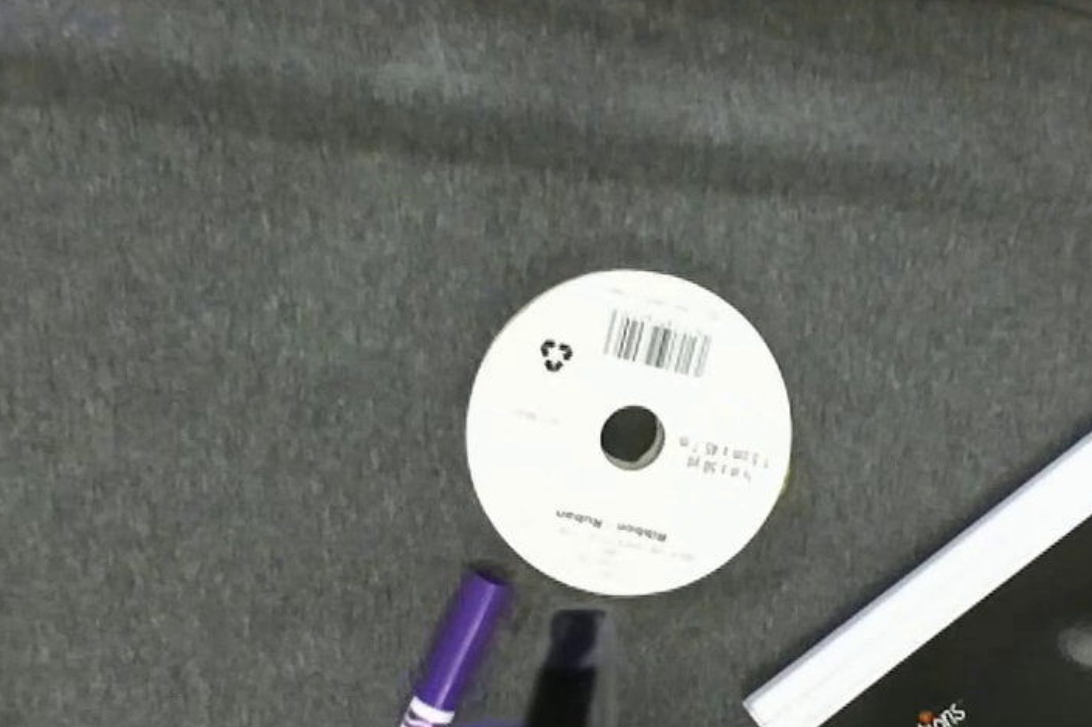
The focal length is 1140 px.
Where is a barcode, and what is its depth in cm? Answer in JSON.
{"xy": [655, 344], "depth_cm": 34.6}
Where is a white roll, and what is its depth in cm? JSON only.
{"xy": [576, 454], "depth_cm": 35.1}
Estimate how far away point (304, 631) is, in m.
0.37
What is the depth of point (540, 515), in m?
0.35
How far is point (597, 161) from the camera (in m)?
0.35
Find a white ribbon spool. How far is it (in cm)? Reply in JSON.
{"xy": [630, 499], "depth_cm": 35.8}
